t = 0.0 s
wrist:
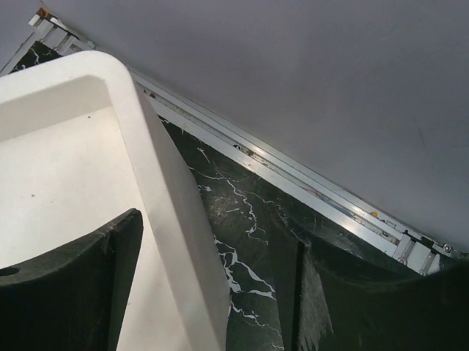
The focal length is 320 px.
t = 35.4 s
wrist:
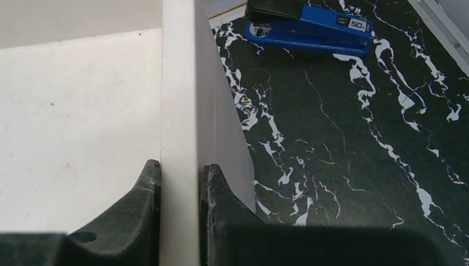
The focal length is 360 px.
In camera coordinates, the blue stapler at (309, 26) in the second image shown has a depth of 43.2 centimeters.
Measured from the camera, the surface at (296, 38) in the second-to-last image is 24.8 centimeters away.
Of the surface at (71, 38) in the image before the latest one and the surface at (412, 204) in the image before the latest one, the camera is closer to the surface at (412, 204) in the image before the latest one.
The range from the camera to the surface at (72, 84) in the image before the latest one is 17.2 centimeters.
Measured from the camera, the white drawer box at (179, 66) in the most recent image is 13.9 centimeters away.
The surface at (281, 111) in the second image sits 43.5 centimeters from the camera.
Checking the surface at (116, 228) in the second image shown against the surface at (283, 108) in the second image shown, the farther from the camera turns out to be the surface at (283, 108) in the second image shown.
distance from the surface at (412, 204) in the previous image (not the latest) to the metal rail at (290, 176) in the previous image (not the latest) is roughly 15.2 centimeters
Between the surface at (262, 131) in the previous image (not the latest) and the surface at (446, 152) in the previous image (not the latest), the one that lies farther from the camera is the surface at (262, 131) in the previous image (not the latest).
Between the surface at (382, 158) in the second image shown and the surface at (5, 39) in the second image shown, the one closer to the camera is the surface at (5, 39) in the second image shown.
